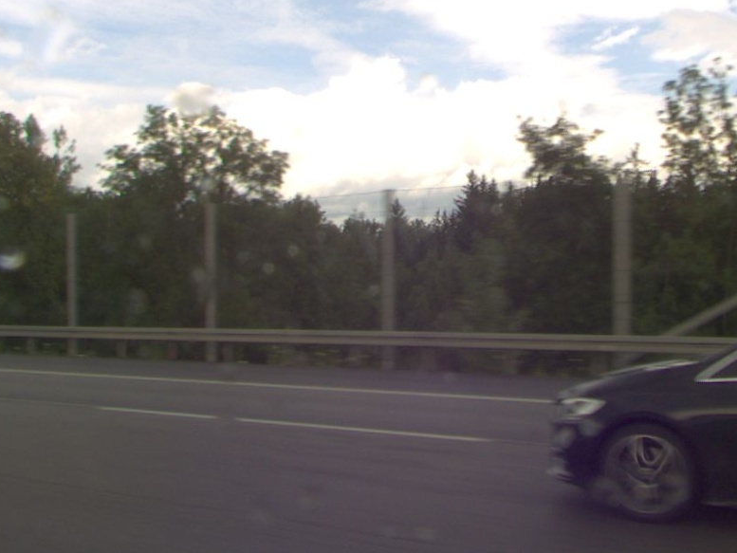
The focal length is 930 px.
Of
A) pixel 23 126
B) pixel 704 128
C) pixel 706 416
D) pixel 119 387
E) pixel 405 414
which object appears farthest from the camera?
pixel 23 126

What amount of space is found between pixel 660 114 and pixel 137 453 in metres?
52.2

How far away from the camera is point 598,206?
42.3 m

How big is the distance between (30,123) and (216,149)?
31.6 m

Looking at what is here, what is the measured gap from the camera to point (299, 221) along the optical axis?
59.7m

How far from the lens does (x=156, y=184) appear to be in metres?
57.2

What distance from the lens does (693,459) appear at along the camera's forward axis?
591 cm

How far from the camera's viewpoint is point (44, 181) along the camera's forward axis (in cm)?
7305

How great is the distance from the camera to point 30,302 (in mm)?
72883

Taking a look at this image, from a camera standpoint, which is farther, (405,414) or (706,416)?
(405,414)

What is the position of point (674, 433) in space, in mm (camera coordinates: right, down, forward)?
(1997, 982, 5948)

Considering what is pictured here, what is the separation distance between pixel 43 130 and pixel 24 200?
11848mm

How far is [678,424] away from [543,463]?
238 cm

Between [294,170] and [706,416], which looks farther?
[294,170]

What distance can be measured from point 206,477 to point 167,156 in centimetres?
5182

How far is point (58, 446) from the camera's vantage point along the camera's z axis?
31.9ft

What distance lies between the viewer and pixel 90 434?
1049cm

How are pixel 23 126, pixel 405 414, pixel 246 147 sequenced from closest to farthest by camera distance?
pixel 405 414
pixel 246 147
pixel 23 126

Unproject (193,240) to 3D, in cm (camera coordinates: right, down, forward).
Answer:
(-1029, -201, 5580)

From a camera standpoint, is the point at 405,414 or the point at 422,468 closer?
the point at 422,468

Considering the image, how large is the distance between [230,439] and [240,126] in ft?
174

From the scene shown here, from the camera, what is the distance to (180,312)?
57610 millimetres

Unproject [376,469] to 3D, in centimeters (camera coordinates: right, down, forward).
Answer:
(8, 162, 813)
